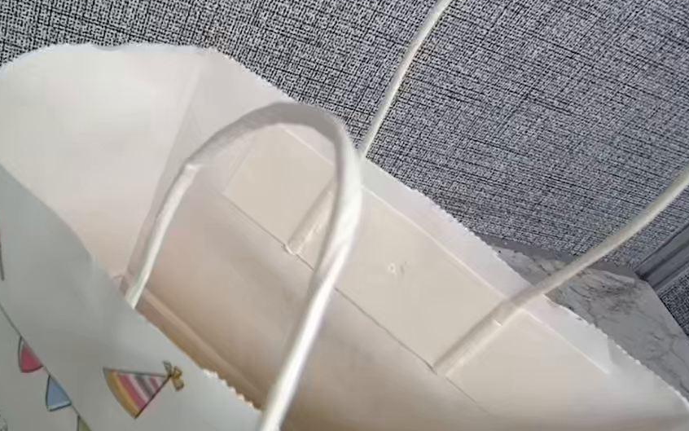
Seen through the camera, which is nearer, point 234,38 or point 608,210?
point 234,38

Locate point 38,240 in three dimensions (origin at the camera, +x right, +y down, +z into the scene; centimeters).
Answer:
(-7.8, 0.7, 12.8)

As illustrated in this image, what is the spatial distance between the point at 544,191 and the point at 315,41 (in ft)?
1.321

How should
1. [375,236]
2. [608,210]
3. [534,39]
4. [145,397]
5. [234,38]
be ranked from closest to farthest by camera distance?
[145,397] → [375,236] → [234,38] → [534,39] → [608,210]

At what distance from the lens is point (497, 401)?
0.247 meters

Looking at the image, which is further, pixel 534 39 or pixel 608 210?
pixel 608 210

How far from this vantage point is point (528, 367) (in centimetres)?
23.5

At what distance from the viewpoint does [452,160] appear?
27.36 inches

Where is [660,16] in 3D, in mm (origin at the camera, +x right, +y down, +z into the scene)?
(319, -201, 652)

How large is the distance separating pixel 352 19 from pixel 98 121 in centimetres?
38.0

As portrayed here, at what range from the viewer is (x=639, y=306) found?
852 mm

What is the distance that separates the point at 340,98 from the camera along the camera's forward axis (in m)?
0.578

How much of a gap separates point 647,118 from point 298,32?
0.472m

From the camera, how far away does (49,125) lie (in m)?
0.164

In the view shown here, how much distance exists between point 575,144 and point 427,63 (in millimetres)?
254

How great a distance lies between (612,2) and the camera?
618 millimetres

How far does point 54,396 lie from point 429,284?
139mm

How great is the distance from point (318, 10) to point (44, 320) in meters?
0.421

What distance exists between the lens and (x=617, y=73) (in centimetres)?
68.8

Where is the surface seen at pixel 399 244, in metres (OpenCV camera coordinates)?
(0.018, 0.009, 0.218)

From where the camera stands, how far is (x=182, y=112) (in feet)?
0.683

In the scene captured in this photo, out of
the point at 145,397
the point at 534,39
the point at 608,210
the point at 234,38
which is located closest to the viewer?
the point at 145,397
